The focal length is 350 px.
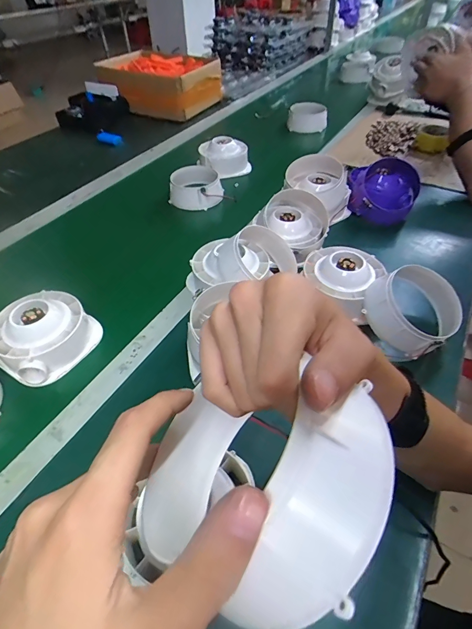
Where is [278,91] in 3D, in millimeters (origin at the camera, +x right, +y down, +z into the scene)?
(210, -1096, 1712)

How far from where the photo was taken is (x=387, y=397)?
0.276m

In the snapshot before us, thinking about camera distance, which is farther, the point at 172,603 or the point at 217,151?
the point at 217,151

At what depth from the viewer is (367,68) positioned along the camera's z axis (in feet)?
4.270

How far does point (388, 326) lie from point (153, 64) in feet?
3.849

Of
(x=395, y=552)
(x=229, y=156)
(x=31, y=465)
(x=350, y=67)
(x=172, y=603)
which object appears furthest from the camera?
(x=350, y=67)

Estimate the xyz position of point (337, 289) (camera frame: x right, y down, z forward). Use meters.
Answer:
(0.154, -0.039, 0.528)

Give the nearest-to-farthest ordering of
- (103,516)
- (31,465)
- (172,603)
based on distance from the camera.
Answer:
(172,603) → (103,516) → (31,465)

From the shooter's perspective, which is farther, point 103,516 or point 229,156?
point 229,156

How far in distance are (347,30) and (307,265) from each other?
1.868 metres

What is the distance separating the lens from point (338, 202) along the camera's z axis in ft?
2.339

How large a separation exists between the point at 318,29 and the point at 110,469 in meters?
2.174

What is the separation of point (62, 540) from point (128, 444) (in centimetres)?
4.0

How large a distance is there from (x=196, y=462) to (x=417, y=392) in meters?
0.195

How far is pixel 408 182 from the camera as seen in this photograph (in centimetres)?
72.5

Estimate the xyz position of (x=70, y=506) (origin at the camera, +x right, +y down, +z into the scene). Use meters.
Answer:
(-0.062, 0.071, 0.129)

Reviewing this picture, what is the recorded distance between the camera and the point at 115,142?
3.390ft

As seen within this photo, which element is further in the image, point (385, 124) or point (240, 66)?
point (240, 66)

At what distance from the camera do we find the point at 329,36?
1653 millimetres

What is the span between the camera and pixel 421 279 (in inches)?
19.99

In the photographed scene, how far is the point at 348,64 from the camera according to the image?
1.422m

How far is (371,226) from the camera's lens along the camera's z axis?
2.367 feet

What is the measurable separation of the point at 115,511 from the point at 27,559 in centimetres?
3.3
